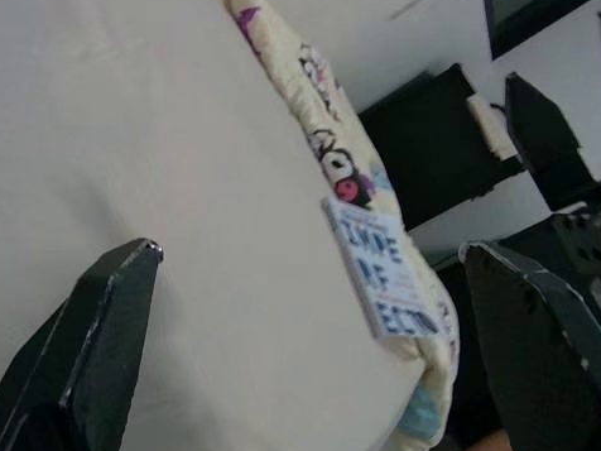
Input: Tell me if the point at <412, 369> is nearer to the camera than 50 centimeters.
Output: no
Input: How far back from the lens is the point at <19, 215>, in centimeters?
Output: around 25.3 centimeters
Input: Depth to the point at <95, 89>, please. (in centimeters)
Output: around 37.3 centimeters
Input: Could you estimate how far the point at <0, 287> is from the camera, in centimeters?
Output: around 22.5 centimeters
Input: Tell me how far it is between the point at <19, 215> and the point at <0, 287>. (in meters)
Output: around 0.044 meters
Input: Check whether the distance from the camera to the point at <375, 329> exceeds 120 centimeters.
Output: no
